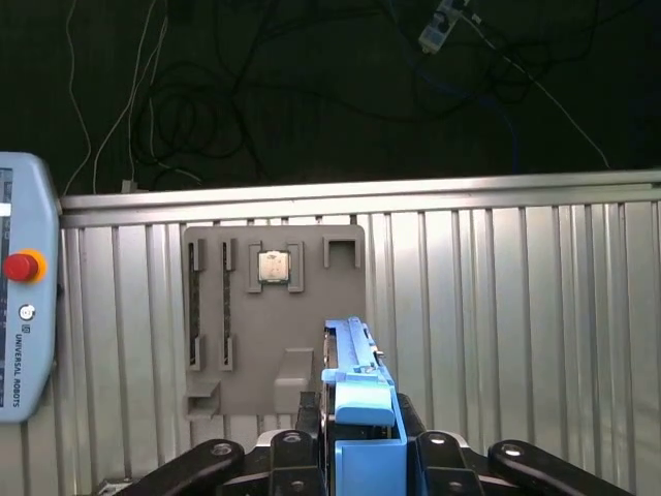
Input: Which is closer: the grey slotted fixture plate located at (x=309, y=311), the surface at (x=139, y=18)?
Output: The grey slotted fixture plate located at (x=309, y=311)
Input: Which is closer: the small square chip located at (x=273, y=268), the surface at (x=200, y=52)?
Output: The small square chip located at (x=273, y=268)
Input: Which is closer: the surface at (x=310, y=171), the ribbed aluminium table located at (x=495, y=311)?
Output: The ribbed aluminium table located at (x=495, y=311)
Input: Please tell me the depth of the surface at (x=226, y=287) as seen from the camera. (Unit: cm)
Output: Around 46.2 centimeters
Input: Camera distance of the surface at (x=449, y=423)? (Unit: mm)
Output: Around 480 millimeters
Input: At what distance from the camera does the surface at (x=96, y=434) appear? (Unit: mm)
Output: Around 477 millimeters
